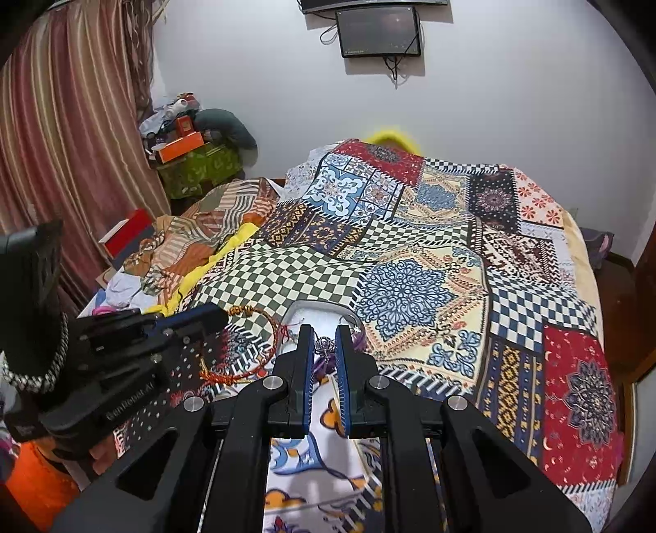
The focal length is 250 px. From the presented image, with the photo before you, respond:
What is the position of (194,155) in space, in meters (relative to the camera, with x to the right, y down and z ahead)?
(-0.745, -0.690, 1.257)

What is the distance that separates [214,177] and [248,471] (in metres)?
1.668

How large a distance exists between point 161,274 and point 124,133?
53.48 inches

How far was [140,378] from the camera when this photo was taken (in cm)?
9.7

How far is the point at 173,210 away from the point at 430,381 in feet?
6.281

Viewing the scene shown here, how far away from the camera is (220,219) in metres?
0.955

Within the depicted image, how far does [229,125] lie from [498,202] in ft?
4.855

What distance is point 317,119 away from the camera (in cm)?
129.1

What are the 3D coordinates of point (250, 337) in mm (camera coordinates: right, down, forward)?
(-89, 84, 311)

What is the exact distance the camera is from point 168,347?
125 millimetres

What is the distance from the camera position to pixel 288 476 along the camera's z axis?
14.7 cm

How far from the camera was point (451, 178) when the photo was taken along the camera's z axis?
0.622m

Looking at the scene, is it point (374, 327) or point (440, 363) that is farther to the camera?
point (374, 327)

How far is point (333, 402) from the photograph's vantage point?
0.205 meters

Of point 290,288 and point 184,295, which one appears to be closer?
point 290,288

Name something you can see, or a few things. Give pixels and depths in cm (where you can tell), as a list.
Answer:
- patchwork bedspread (409, 283): 32.0 cm
- bracelet (262, 349)
- striped blanket (204, 230): 91.8 cm
- dark screen (379, 33)

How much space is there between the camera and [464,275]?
0.302 metres

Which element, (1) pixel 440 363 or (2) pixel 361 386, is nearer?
(2) pixel 361 386
